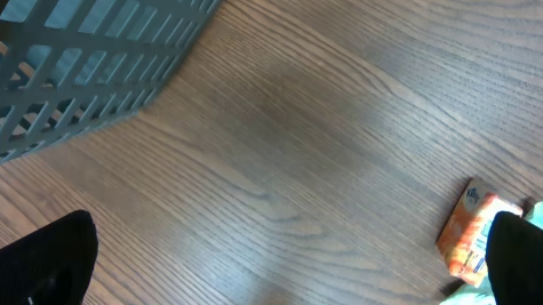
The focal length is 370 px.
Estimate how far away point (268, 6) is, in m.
0.367
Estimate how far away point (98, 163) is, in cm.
40.7
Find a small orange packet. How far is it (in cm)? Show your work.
Position in the image: (463, 238)
Edges: (451, 275), (496, 195)
Apparent size = √((496 - 451)² + (275 - 195)²) = 92 px
Real size ≈ 7.4 cm
Distance from the camera = focal length × real size / apparent size = 370 × 7.4 / 92 = 29.8 cm
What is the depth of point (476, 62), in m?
0.336
